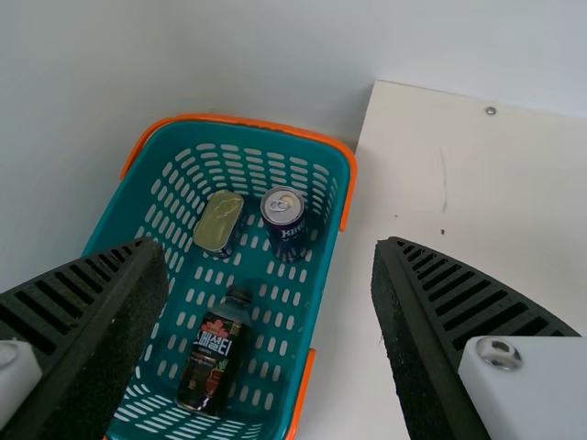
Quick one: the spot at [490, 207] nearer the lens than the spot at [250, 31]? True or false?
True
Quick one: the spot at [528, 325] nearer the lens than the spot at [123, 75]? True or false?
True
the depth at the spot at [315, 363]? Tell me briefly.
38 centimetres, roughly.
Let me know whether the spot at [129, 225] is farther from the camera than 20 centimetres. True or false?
True
